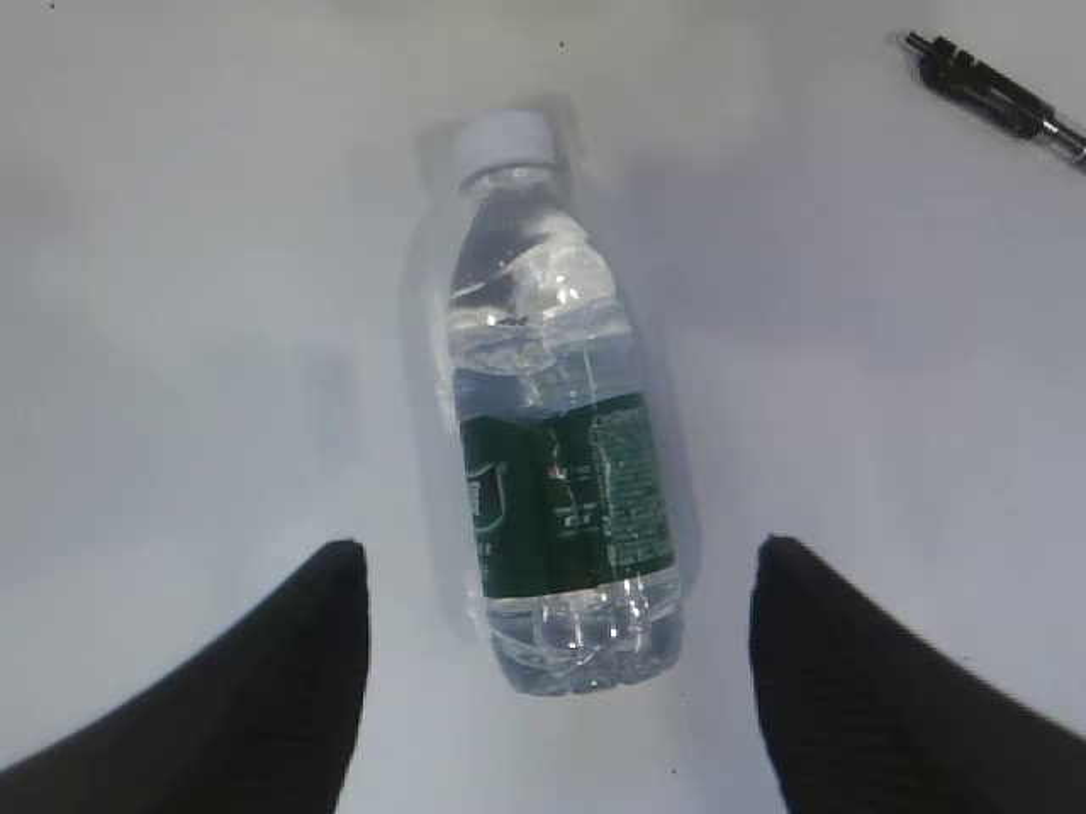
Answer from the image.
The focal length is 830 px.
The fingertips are 17.3 cm off the table.
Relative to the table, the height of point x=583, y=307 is 5.2 cm.
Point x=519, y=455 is 5.6 cm above the table.
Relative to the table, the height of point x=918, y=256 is 0.0 cm.
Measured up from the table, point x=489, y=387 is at 5.1 cm.
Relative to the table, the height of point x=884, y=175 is 0.0 cm.
